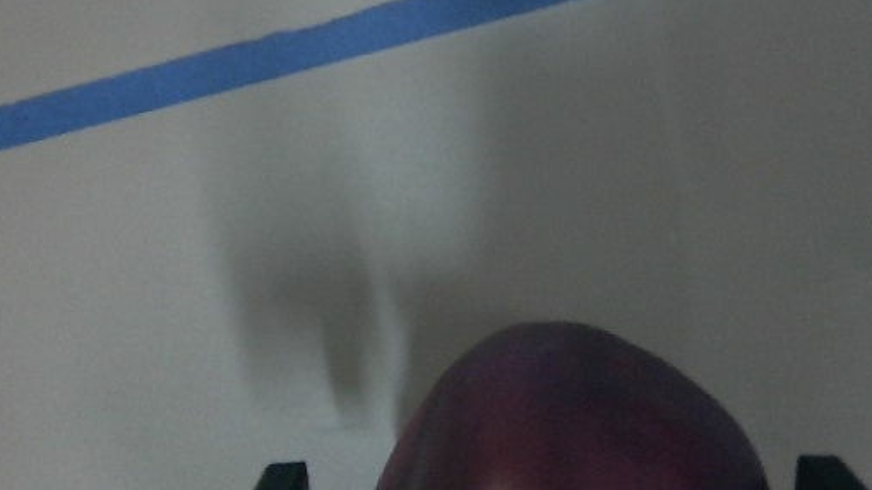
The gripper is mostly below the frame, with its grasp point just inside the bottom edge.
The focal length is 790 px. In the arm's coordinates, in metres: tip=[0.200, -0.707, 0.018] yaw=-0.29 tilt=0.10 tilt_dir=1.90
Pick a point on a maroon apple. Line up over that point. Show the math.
Maroon apple: pixel (567, 444)
Spot straight below the gripper: (547, 476)
Gap right in the image ≈ 0.003 m
Gap up in the image ≈ 0.014 m
Image right, in the arm's axes = (cos(yaw), sin(yaw)) = (cos(-0.29), sin(-0.29)) = (0.958, -0.286)
Image up, in the arm's axes = (-sin(yaw), cos(yaw)) = (0.286, 0.958)
Move = gap right × image right + gap up × image up = 0.003 × (0.958, -0.286) + 0.014 × (0.286, 0.958) = (0.007, 0.013) m
Goal = tip + move = (0.200, -0.707) + (0.007, 0.013) = (0.207, -0.694) m
Length of the move = √(0.007² + 0.013²) = 0.015 m
Lined up already (within 0.02 m)? 0.015 < 0.02, so yes
